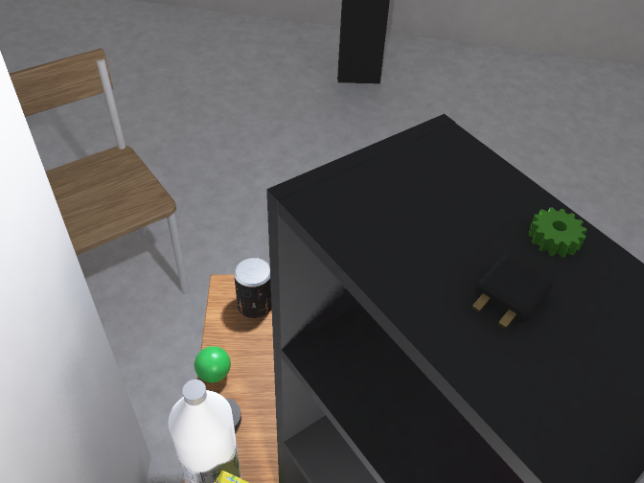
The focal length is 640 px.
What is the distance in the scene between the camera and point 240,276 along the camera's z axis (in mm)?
1238

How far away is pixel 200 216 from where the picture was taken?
2.791 m

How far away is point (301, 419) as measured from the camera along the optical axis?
0.856 m

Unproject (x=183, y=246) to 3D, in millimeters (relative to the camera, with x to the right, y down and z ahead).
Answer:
(-575, 22, 2664)

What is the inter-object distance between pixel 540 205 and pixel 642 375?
0.565 ft

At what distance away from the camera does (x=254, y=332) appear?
1283 millimetres

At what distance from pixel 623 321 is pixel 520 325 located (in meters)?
0.079

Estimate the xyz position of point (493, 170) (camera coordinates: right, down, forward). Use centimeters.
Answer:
(15.7, -6.6, 57.8)

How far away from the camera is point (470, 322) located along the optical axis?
0.459 metres

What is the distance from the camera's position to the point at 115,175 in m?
2.264

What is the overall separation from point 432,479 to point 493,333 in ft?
0.740

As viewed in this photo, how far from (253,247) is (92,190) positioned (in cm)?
71.1

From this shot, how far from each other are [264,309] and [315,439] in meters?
0.452

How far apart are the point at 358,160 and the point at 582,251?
0.209 meters

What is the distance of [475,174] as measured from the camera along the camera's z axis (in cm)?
57.3

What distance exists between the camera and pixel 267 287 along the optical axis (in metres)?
1.253

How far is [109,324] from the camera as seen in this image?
2.387 metres

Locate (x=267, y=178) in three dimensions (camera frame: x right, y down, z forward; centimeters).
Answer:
(-25.2, -29.3, 297.4)
